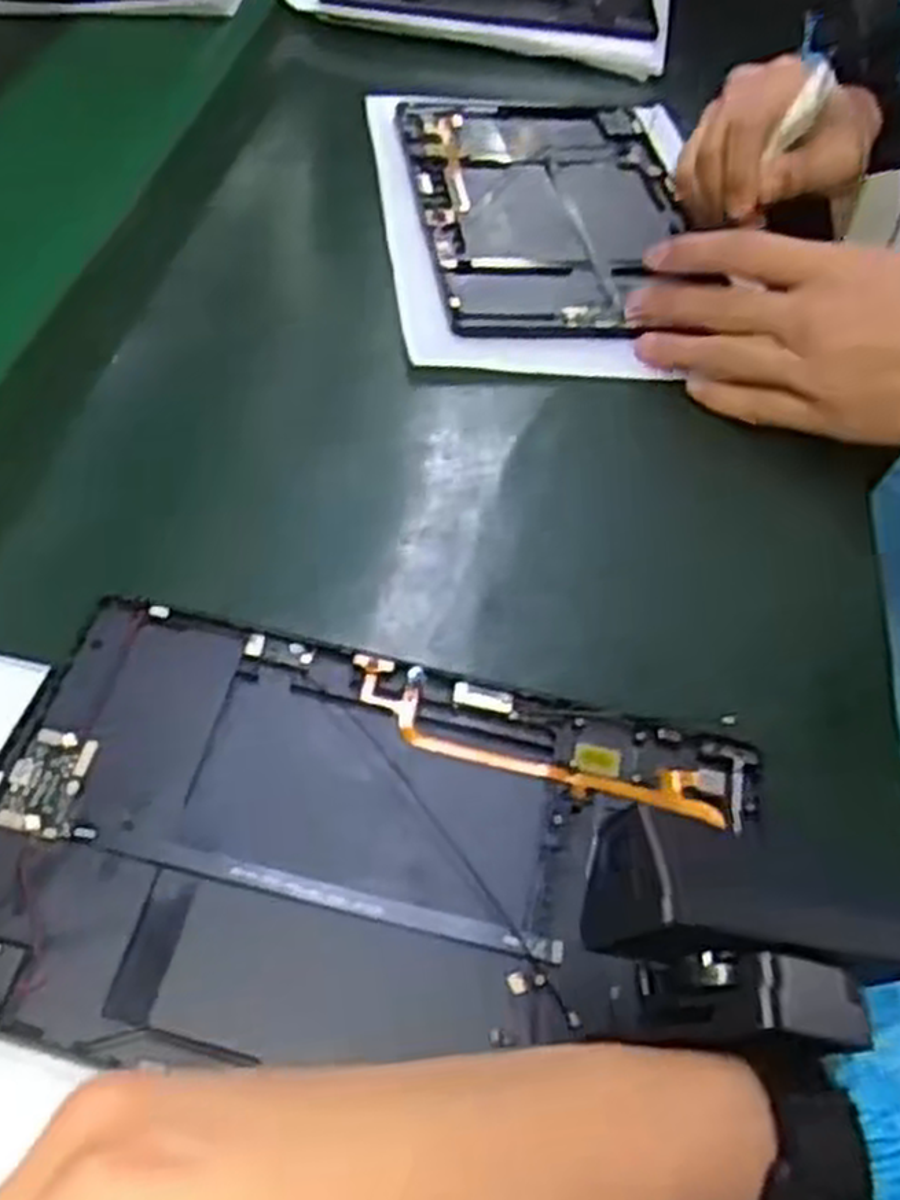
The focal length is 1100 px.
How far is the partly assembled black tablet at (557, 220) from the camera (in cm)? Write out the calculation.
Opposite edges: (421, 218), (683, 220)
Real size ≈ 14.9 cm
Apparent size = √((683 - 421)² + (220 - 218)²) = 262 px
Distance = focal length · real size / apparent size = 1100 · 14.9 / 262 = 62.6 cm
